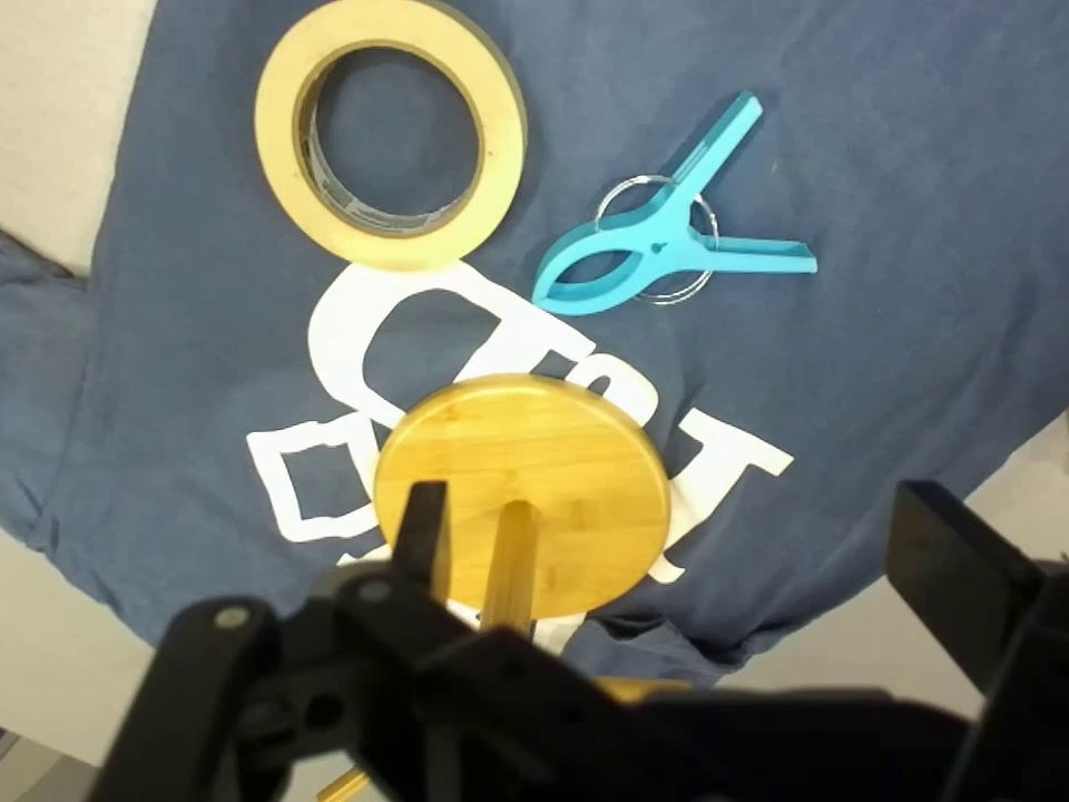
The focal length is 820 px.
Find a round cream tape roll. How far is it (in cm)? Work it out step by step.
Location: (384, 241)
Edges: (256, 135), (525, 135)
Apparent size = 525 - 256 = 269 px
Real size: about 11.2 cm
Depth = focal length * real size / apparent size = 820 * 11.2 / 269 = 34.1 cm
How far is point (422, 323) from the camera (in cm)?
40.5
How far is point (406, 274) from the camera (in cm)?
39.2
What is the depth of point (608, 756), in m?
0.077
